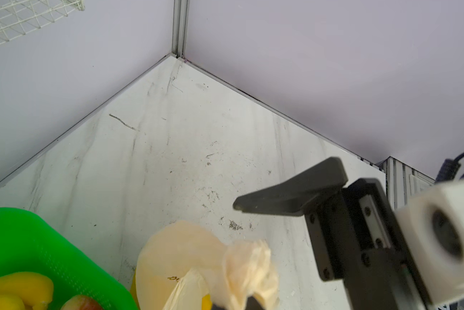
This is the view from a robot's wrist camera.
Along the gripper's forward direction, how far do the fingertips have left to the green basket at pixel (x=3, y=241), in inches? About 6.8 in.
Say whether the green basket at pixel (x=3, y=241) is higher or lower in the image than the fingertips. Higher.
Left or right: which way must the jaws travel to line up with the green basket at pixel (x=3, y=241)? Left.
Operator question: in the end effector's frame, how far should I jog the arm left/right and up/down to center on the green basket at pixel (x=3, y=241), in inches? Left 12.1 in / down 6.3 in.
